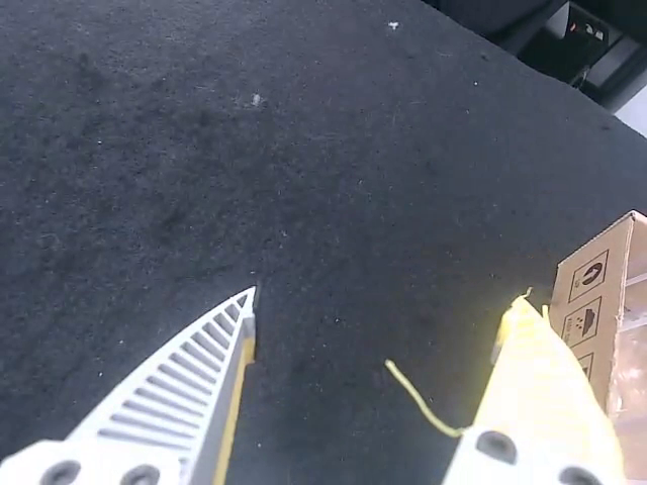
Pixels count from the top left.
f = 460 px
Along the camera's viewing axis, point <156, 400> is 3.5 inches out.
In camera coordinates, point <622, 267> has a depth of 8.0 inches.
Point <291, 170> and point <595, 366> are 6.3 inches apart.
